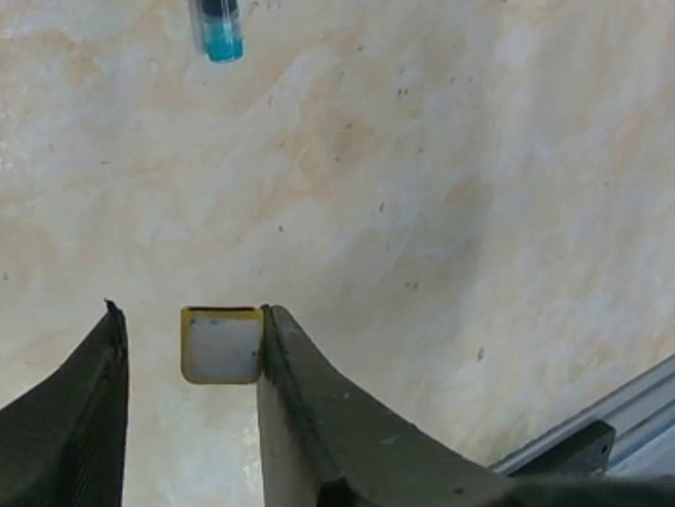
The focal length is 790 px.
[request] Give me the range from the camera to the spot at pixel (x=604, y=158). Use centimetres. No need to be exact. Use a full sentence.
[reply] The z-distance from the camera to the spot at pixel (x=604, y=158) is 38 centimetres.
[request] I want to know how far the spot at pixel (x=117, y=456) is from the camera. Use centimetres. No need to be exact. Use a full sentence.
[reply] From where the picture was taken, the spot at pixel (x=117, y=456) is about 12 centimetres away.
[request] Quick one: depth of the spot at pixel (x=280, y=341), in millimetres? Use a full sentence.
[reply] Looking through the camera, the spot at pixel (x=280, y=341) is about 121 millimetres away.
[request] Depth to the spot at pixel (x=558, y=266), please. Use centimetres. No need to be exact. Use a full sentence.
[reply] The spot at pixel (x=558, y=266) is at a depth of 39 centimetres.
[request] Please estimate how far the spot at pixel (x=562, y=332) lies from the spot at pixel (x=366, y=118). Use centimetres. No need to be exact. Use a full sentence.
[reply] The estimated distance from the spot at pixel (x=366, y=118) to the spot at pixel (x=562, y=332) is 21 centimetres.
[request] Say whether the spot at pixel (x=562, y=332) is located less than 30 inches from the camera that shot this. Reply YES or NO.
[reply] YES
